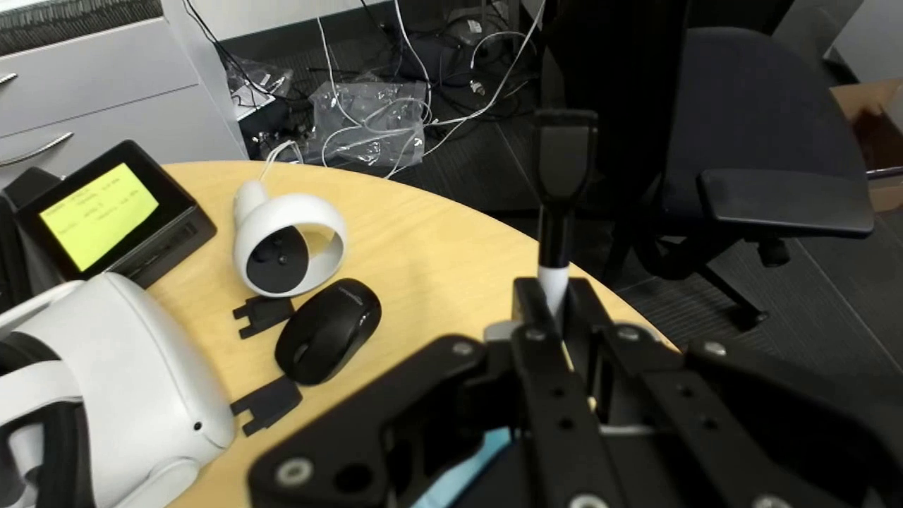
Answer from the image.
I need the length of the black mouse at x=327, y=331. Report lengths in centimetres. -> The estimated length of the black mouse at x=327, y=331 is 9.6 centimetres.
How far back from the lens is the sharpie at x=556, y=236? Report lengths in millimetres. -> Looking through the camera, the sharpie at x=556, y=236 is about 163 millimetres away.
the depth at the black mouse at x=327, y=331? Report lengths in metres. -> The black mouse at x=327, y=331 has a depth from the camera of 0.412 metres.
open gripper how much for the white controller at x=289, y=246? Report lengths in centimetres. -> The true width of the white controller at x=289, y=246 is 9.4 centimetres.
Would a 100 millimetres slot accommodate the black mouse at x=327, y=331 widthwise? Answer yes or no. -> Yes.
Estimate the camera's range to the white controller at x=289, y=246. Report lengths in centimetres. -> The white controller at x=289, y=246 appears at a camera distance of 45.5 centimetres.
